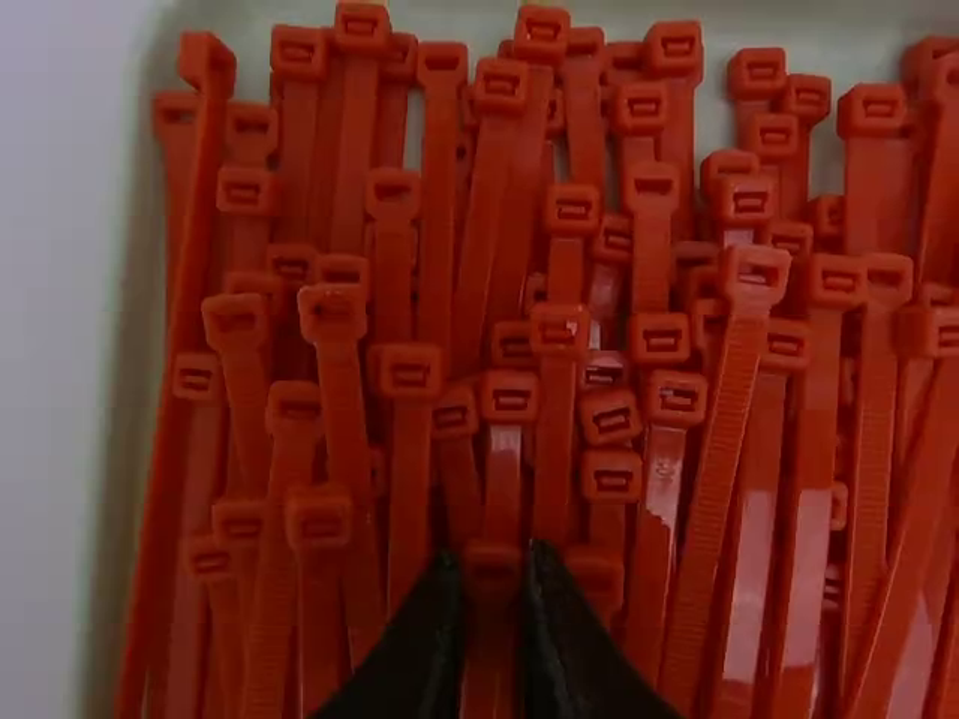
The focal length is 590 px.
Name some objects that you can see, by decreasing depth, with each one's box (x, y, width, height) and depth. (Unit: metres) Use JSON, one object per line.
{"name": "red cable tie", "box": [773, 73, 59, 146], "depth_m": 0.108}
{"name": "red cable tie", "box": [727, 48, 60, 99], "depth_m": 0.107}
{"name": "red cable tie", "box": [417, 42, 51, 312], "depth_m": 0.106}
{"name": "white plastic tray", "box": [0, 0, 959, 719], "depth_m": 0.104}
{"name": "red cable tie", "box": [372, 33, 46, 136], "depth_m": 0.104}
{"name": "red cable tie", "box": [644, 21, 60, 220], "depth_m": 0.102}
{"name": "red cable tie", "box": [330, 1, 63, 254], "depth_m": 0.101}
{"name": "red cable tie", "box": [270, 25, 61, 218], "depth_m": 0.101}
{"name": "red cable tie", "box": [485, 6, 84, 318], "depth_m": 0.101}
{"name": "red cable tie", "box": [451, 58, 79, 318], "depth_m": 0.099}
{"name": "red cable tie", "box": [114, 33, 121, 686], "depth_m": 0.097}
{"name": "red cable tie", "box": [839, 253, 74, 444], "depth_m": 0.096}
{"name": "red cable tie", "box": [757, 253, 109, 465], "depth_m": 0.092}
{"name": "red cable tie", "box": [622, 370, 87, 316], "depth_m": 0.092}
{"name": "red cable tie", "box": [707, 319, 104, 400], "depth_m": 0.091}
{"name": "red cable tie", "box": [378, 343, 66, 271], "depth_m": 0.091}
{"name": "red cable tie", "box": [659, 246, 131, 469], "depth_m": 0.090}
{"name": "red cable tie", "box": [238, 382, 86, 337], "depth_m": 0.089}
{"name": "red cable tie", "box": [298, 255, 87, 413], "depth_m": 0.089}
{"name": "red cable tie", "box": [285, 482, 70, 228], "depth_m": 0.086}

